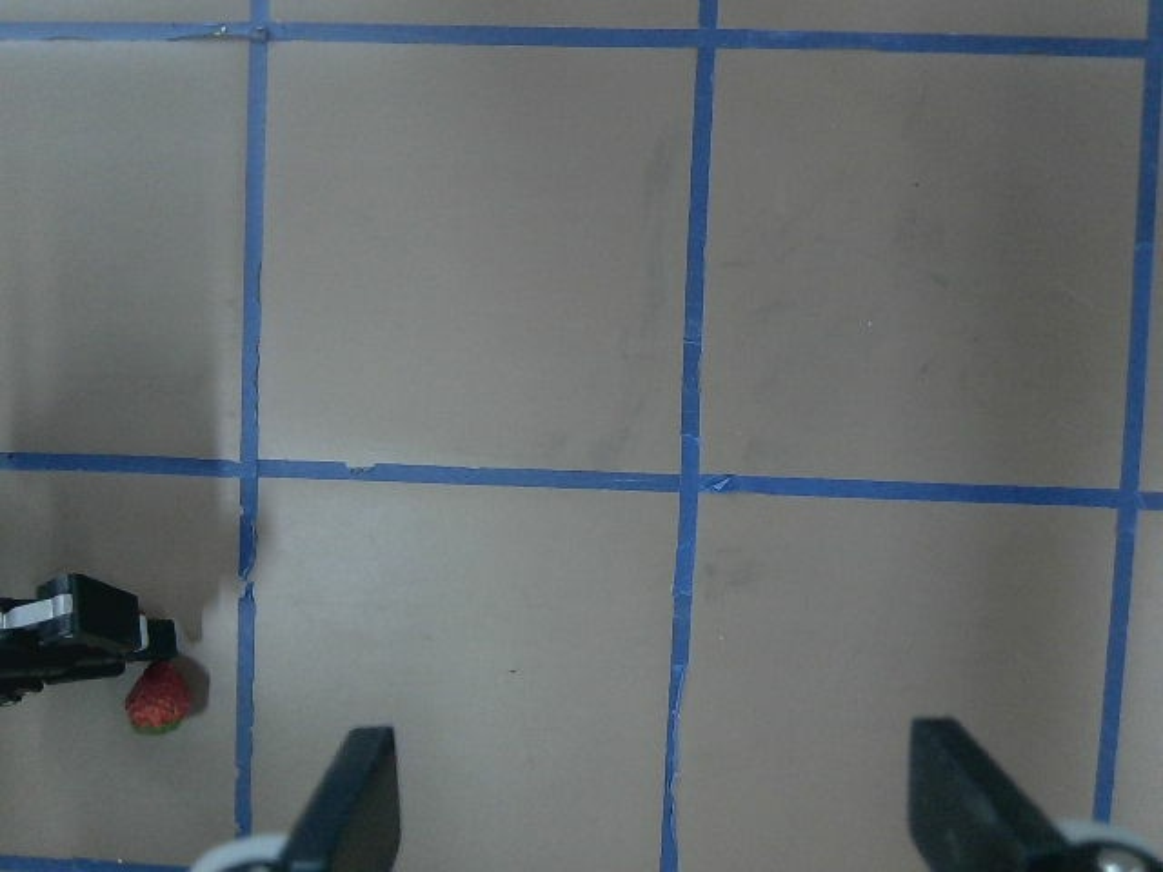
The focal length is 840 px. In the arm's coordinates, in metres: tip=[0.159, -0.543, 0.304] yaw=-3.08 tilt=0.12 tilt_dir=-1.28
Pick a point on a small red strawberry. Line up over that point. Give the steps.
Small red strawberry: at (159, 698)
Where the gripper would land: (628, 548)
Error right in the picture: about -0.255 m
Error up in the picture: about -0.073 m
Picture right, in the arm's axes = (cos(yaw), sin(yaw)) = (cos(-3.08), sin(-3.08)) = (-0.998, -0.062)
Picture up, in the arm's axes = (-sin(yaw), cos(yaw)) = (0.062, -0.998)
Move = error right * picture right + error up * picture up = -0.255 * (-0.998, -0.062) + (-0.073) * (0.062, -0.998) = (0.250, 0.089) m
New position = tip + move = (0.159, -0.543) + (0.250, 0.089) = (0.409, -0.454) m
Length of the move = sqrt(0.250^2 + 0.089^2) = 0.265 m
Already lined up (within 0.02 m)? 0.265 >= 0.02, so no
